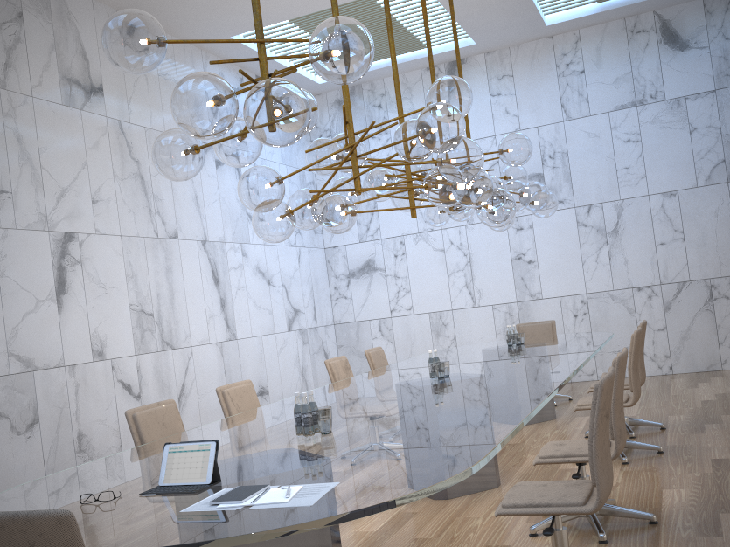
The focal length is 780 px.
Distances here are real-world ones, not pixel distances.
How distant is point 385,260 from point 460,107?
25.0ft

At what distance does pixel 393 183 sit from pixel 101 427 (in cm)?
366

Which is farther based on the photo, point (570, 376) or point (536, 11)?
point (536, 11)

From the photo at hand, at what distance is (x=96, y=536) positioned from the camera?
7.57ft

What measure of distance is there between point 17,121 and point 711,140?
28.1 feet

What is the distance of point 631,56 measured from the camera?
10.9 m

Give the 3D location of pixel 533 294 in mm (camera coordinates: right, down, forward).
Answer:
(2479, 316, 11409)

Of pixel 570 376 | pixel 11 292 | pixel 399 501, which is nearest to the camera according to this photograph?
pixel 399 501

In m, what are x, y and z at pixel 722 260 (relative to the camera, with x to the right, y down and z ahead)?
(4.81, -0.17, 10.47)

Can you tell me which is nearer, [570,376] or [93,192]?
[570,376]

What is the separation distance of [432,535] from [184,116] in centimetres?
292

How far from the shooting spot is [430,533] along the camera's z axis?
4717mm

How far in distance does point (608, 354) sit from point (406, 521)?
6780 mm

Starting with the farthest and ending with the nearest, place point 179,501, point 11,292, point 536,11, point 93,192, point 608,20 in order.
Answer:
point 608,20 > point 536,11 > point 93,192 > point 11,292 > point 179,501

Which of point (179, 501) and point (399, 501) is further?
point (179, 501)

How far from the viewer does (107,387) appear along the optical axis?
24.7 feet

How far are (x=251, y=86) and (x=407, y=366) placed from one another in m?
4.13

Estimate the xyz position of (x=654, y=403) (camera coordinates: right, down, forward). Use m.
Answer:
(3.18, 1.43, 8.49)

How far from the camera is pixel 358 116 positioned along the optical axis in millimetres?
12446

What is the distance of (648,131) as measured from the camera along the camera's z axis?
35.5ft

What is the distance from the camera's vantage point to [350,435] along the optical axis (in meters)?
3.61

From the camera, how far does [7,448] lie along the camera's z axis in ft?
20.8

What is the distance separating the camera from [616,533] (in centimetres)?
428
